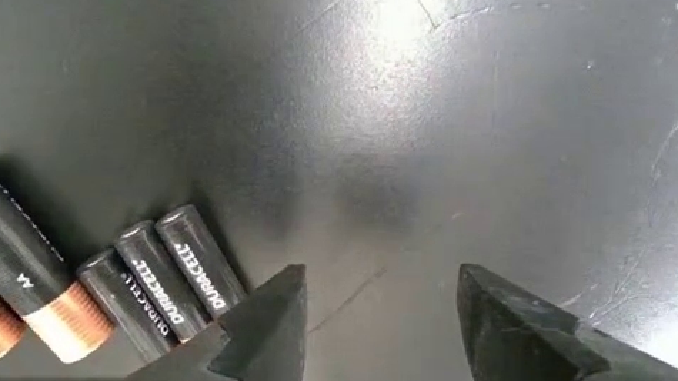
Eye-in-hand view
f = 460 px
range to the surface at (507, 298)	8.5 cm
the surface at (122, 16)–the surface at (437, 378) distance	13.6 cm
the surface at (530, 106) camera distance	12.7 cm
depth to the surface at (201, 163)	11.5 cm
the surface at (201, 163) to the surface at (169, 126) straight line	1.2 cm
